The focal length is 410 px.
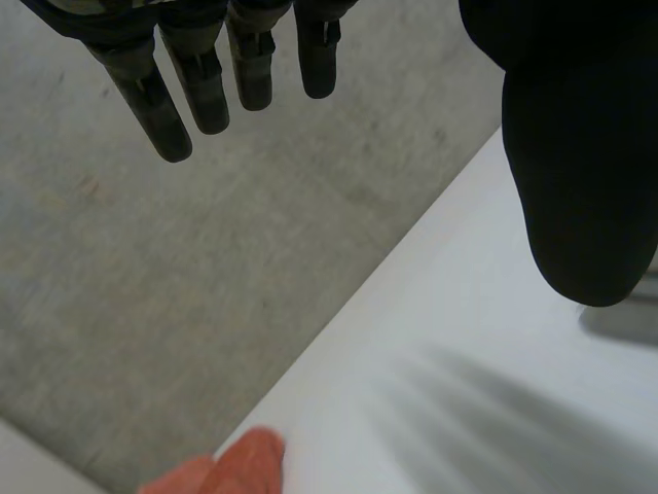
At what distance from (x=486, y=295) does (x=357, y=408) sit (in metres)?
0.163

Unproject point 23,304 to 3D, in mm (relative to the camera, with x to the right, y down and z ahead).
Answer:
(-438, 77, 570)

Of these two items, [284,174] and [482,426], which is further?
[284,174]

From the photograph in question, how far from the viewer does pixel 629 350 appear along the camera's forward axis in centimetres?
21.8

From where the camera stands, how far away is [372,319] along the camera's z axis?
1.735 feet

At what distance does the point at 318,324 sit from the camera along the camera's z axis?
26.34 inches

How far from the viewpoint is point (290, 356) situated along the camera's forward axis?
2.162ft

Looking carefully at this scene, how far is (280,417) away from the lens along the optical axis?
20.94 inches

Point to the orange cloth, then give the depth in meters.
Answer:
(231,467), 0.423 meters

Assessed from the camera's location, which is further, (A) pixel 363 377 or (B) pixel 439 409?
(A) pixel 363 377

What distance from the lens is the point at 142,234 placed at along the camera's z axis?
0.605 m

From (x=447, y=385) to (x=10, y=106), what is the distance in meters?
0.669

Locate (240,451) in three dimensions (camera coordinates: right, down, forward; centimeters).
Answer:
(-9.8, 21.9, 43.8)

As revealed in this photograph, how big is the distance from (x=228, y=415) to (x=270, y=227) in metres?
0.306

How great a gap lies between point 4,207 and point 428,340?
1.960ft

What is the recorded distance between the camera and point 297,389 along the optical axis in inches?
21.85

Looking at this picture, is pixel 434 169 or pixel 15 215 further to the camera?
pixel 434 169

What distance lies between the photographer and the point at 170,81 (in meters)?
0.608
